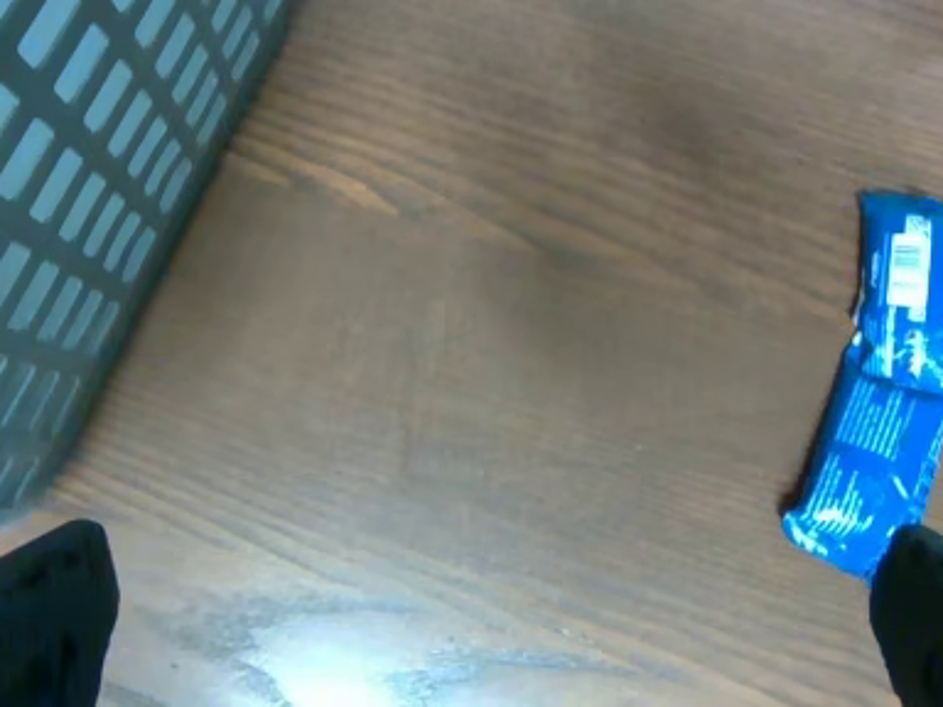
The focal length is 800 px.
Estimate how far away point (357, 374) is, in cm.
39.9
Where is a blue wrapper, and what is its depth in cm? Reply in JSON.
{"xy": [895, 391], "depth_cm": 37.5}
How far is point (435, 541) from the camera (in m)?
0.38
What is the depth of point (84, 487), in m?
0.39
